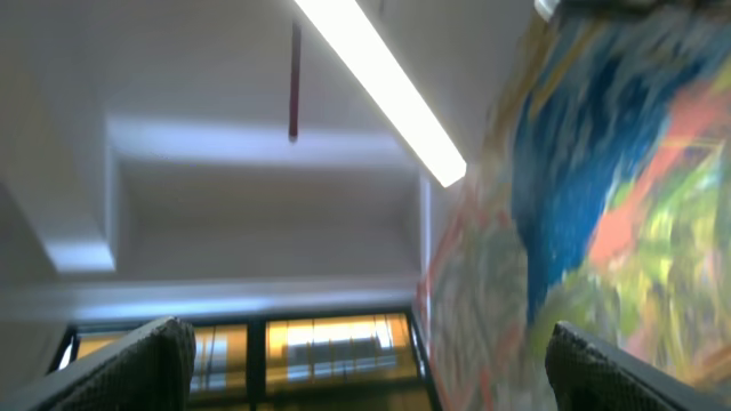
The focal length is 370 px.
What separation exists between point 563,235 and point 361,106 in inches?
49.95

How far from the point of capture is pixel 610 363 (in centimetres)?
7.2

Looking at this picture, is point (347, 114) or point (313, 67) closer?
point (313, 67)

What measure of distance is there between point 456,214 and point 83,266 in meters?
2.260

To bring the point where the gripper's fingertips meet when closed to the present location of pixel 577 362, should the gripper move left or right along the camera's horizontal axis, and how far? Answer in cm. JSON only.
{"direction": "right", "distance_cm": 4.9}

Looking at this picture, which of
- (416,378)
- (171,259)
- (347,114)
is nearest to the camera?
(347,114)

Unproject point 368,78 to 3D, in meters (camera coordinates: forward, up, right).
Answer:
(1.272, 0.440, 0.006)

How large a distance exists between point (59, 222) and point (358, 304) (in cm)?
189.9

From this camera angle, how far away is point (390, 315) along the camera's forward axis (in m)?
2.925

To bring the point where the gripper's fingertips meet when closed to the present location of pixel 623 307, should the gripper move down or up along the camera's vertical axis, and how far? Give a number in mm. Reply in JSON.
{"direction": "down", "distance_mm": 282}

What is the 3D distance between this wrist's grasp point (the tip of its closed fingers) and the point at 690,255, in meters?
1.205

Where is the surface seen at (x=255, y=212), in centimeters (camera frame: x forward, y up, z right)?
(257.4, -4.5, -77.2)

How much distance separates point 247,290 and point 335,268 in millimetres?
602

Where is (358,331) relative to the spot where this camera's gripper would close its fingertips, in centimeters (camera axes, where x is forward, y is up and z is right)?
(271.3, -91.5, -6.3)

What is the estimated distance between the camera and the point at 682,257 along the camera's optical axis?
0.971m

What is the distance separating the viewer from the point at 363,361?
8.797 feet

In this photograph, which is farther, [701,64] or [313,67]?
[313,67]

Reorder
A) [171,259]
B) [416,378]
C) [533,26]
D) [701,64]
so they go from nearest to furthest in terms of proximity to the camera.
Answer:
[701,64], [533,26], [171,259], [416,378]

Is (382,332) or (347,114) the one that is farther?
(382,332)

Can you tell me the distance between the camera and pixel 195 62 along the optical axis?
1.809 metres

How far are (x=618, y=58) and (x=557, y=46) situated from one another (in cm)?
30.7

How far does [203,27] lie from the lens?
1.699m

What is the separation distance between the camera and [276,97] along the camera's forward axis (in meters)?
2.005

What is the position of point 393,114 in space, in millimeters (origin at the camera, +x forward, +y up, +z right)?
(1379, 340, 100)

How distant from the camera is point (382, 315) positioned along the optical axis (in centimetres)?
291.5

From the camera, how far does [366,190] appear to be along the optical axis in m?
2.621

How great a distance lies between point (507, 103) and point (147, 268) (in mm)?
2311
